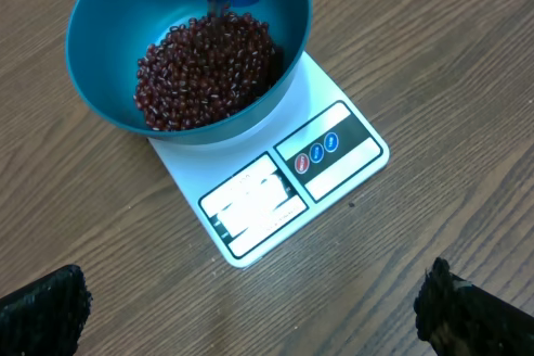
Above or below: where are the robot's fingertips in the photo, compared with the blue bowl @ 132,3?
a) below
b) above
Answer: a) below
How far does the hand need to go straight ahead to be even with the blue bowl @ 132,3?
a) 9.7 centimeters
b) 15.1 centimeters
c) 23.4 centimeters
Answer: c) 23.4 centimeters
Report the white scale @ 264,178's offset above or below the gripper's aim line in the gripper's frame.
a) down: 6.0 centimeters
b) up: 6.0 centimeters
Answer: a) down: 6.0 centimeters
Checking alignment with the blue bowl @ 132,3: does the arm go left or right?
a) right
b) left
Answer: b) left
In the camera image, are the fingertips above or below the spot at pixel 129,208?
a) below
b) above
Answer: a) below
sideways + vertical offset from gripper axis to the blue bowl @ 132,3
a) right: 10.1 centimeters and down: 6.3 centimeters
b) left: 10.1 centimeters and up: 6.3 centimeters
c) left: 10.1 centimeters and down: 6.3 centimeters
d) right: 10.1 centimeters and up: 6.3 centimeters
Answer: b) left: 10.1 centimeters and up: 6.3 centimeters
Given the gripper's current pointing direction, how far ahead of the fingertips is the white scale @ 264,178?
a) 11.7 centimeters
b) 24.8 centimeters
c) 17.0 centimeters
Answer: c) 17.0 centimeters
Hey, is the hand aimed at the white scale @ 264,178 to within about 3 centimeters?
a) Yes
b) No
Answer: b) No
